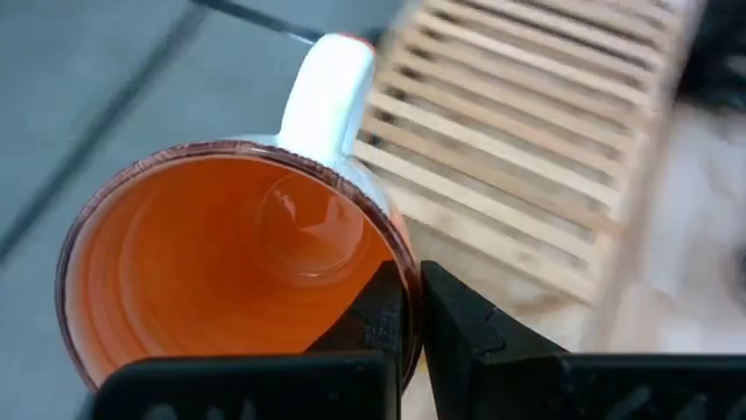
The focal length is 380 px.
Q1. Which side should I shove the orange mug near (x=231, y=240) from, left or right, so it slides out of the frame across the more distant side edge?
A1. left

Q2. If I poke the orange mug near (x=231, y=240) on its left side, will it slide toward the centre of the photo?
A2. yes

